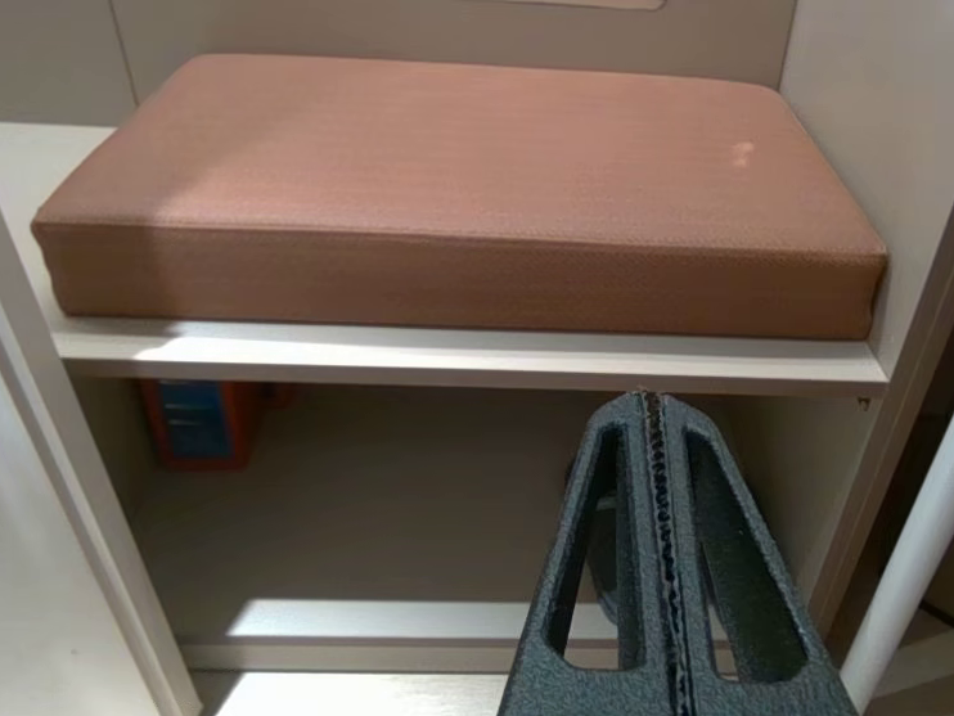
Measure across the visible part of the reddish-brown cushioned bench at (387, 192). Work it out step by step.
Physical span ≈ 66.9 cm
Opposite edges: (63, 182), (860, 208)
Span in the image = √((860 - 63)² + (208 - 182)²) = 797 px
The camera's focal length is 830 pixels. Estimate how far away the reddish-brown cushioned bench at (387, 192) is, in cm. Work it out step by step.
Distance from the camera = focal length · physical span / span in the image = 830 · 66.9 / 797 = 69.7 cm
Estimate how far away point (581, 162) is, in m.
0.756
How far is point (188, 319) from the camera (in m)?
0.687
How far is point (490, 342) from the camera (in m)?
0.690
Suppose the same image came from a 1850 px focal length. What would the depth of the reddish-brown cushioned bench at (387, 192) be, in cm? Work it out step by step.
Distance from the camera = focal length · physical span / span in the image = 1850 · 66.9 / 797 = 155.3 cm
